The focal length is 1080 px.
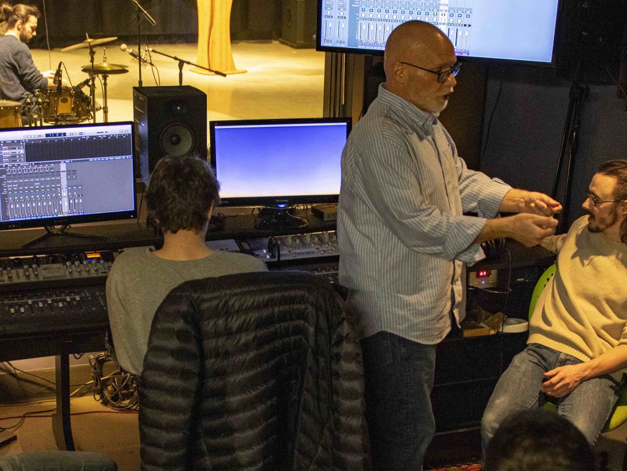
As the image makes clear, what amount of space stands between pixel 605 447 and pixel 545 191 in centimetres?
158

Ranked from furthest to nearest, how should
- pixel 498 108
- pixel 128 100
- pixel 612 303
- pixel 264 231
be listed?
1. pixel 128 100
2. pixel 498 108
3. pixel 264 231
4. pixel 612 303

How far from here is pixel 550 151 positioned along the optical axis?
16.2ft

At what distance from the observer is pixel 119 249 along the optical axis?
3.89 m

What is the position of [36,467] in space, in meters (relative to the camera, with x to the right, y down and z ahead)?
(-0.68, 0.57, 2.57)

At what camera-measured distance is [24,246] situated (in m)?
3.79

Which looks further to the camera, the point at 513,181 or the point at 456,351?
the point at 513,181

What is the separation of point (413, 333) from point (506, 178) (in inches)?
93.3

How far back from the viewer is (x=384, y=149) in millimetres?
2915

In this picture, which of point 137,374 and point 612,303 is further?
point 612,303

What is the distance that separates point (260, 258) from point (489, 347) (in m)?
0.93

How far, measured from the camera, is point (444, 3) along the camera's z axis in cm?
433

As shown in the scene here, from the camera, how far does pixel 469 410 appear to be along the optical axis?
3.98 m

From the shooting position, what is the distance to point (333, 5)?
4.47m

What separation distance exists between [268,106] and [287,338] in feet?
24.1

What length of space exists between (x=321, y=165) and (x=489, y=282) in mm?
804

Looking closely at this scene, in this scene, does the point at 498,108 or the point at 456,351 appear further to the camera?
the point at 498,108

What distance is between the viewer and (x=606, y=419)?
3.33 m

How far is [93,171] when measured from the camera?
3.98m

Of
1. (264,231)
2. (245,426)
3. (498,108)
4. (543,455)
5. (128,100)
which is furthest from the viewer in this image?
(128,100)

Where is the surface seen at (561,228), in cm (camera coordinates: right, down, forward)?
(110, -2, 487)

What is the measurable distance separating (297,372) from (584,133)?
2457mm

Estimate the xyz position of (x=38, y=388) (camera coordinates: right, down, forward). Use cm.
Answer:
(-115, 64, 440)
